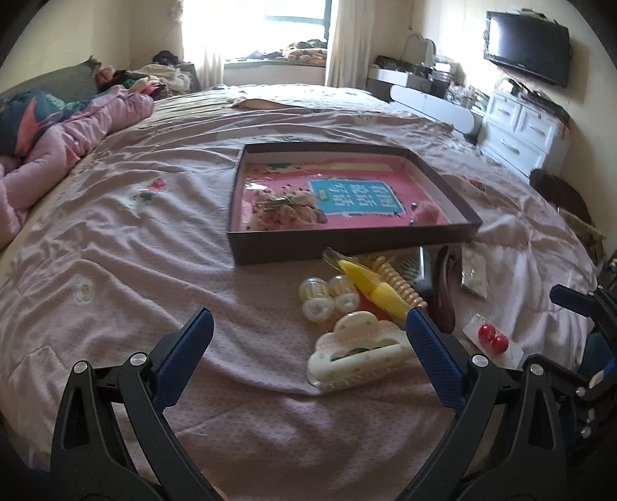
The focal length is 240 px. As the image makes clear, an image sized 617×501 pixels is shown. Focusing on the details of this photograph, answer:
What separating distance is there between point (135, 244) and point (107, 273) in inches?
2.05

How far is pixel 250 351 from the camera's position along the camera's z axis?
15.2 centimetres

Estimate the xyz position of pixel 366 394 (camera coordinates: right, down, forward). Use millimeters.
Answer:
(38, 97, 131)

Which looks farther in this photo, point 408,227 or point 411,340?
point 408,227

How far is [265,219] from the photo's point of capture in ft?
0.783

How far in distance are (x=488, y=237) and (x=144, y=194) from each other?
510mm

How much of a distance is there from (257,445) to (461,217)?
34.4 centimetres

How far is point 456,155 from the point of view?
1.713 ft

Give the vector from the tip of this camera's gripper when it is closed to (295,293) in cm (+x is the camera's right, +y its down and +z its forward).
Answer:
(-1.0, 0.6, 6.9)

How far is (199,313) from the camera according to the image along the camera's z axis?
9.7 centimetres

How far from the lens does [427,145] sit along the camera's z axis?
1.805 ft

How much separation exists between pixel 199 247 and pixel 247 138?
13.91 inches

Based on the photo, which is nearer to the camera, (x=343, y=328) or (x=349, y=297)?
(x=343, y=328)

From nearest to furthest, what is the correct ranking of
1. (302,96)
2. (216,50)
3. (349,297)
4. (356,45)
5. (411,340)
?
(411,340) < (349,297) < (302,96) < (216,50) < (356,45)

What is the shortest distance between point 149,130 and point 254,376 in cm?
71.5

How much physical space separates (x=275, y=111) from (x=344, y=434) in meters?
0.755

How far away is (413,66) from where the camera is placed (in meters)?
1.801

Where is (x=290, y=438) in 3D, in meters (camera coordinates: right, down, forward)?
(-0.010, 0.116, 0.108)

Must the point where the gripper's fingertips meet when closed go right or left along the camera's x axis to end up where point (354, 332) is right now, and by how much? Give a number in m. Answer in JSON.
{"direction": "right", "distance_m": 0.031}

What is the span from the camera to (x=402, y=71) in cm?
206.0

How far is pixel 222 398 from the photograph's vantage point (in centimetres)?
12.2

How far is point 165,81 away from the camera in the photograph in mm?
1456

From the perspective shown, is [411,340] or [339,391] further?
[339,391]

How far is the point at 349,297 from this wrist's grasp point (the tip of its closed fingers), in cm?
5.0

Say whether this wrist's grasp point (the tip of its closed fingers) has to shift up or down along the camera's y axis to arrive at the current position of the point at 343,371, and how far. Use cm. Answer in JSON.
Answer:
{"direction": "down", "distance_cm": 4.1}

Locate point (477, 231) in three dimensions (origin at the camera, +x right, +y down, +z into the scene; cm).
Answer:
(22.0, -1.8, 25.2)

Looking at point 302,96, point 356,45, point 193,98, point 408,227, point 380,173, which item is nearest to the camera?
point 408,227
